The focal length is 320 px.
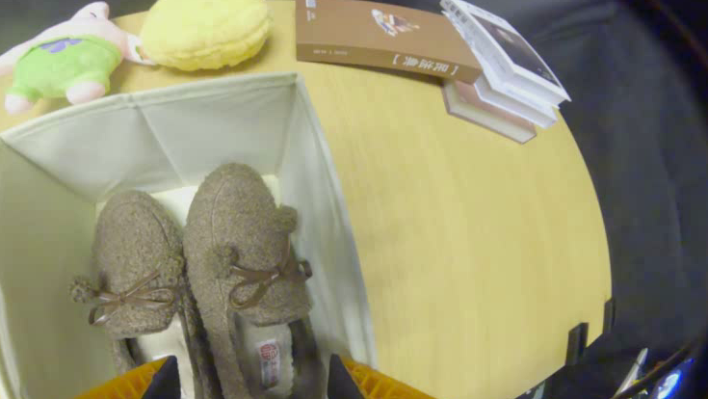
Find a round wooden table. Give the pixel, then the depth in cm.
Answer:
[471,252], 37.7 cm

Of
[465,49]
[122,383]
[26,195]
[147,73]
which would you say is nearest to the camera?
[122,383]

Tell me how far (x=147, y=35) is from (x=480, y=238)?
1.608 ft

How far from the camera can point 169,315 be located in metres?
0.155

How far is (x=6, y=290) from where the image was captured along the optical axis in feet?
0.258

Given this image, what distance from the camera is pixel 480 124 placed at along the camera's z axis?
0.459m

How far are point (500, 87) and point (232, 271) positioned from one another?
0.458 m

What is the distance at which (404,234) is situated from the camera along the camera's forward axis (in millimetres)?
353

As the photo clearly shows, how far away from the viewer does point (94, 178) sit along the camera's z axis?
0.185 meters

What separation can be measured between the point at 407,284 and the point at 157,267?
25.6 centimetres

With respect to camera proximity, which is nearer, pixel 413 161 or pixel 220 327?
pixel 220 327

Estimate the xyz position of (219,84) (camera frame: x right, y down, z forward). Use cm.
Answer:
(-6.9, -7.7, 15.4)

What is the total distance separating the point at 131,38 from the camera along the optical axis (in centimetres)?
28.4

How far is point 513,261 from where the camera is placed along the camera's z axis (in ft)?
1.308

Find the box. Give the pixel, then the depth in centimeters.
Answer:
(28, 214), 11.8 centimeters

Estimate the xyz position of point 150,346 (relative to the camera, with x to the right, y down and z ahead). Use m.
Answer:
(-0.138, 0.117, 0.164)

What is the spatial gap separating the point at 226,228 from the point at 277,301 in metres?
0.058

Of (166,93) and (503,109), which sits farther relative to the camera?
(503,109)

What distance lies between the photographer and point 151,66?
33.3 cm
